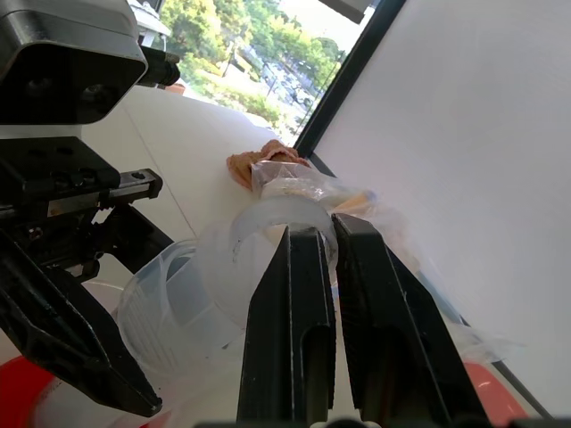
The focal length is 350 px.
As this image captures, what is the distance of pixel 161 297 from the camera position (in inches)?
4.66

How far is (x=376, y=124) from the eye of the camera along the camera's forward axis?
2.486 feet

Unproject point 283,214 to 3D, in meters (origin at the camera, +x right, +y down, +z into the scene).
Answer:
(0.001, 0.000, 0.097)

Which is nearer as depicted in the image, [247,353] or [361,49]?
[247,353]

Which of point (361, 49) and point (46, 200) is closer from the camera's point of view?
point (46, 200)

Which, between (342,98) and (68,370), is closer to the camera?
(68,370)

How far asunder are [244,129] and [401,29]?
404 millimetres

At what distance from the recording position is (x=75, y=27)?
3.90 inches

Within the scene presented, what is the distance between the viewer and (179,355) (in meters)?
0.122

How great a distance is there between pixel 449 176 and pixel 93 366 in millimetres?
649

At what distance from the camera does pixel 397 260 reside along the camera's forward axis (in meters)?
0.074

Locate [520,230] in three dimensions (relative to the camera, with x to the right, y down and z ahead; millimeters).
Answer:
(376, 26, 547)

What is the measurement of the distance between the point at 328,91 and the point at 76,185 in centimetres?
76.9

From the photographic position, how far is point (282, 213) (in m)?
0.097

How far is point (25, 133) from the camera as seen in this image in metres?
0.126

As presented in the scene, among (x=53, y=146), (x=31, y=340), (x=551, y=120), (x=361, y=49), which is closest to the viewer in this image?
(x=31, y=340)

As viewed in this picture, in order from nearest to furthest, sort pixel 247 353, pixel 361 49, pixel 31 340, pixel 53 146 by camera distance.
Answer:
pixel 247 353, pixel 31 340, pixel 53 146, pixel 361 49

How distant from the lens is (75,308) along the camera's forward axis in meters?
0.107

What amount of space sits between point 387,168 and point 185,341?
0.666 meters

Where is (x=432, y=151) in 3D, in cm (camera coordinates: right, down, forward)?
(28.5, -11.8, 66.0)

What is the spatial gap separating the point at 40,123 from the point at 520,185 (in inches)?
24.99

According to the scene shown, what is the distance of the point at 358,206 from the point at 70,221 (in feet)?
1.476

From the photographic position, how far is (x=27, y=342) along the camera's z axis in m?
0.104
